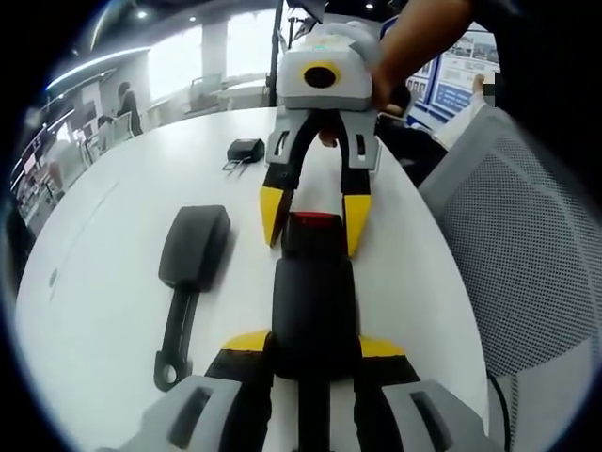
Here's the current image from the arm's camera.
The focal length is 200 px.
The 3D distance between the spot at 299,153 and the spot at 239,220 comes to 0.09 meters.
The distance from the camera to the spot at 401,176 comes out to 0.29 meters.
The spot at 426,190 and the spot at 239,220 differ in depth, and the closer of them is the spot at 239,220.
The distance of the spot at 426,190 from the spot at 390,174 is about 0.06 meters.
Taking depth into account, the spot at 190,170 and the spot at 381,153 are 0.34 meters apart.
